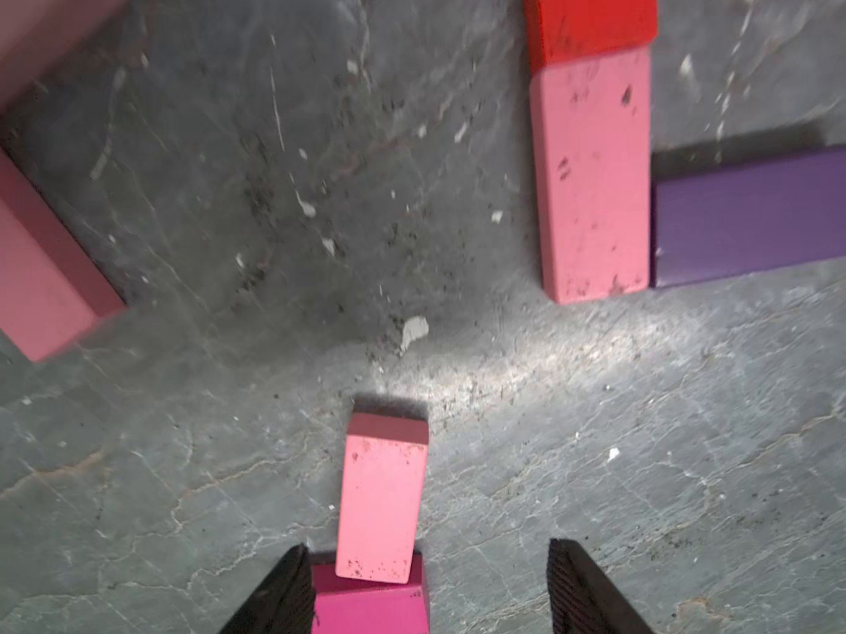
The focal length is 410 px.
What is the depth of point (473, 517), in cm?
16.8
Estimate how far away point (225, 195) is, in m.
0.13
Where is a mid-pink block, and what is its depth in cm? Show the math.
Location: (588, 95)
Endpoints: (537, 177), (649, 173)
Apparent span = √((649 - 537)² + (177 - 173)²) = 112 px
Actual span ≈ 3.0 cm
Distance = focal length · actual span / apparent span = 410 · 3.0 / 112 = 11.0 cm
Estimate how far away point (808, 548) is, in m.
0.17
